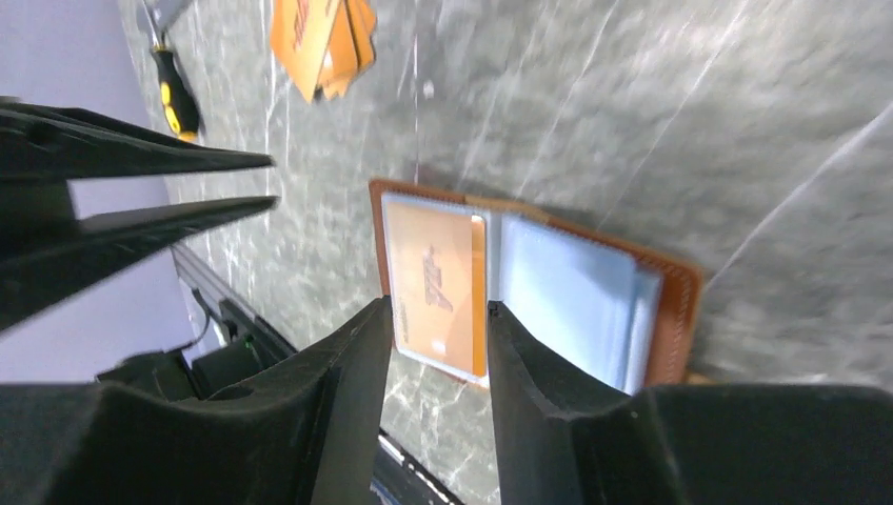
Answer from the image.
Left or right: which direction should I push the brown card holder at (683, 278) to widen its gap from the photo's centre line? right
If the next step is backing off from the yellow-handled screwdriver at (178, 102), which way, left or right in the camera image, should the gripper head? right
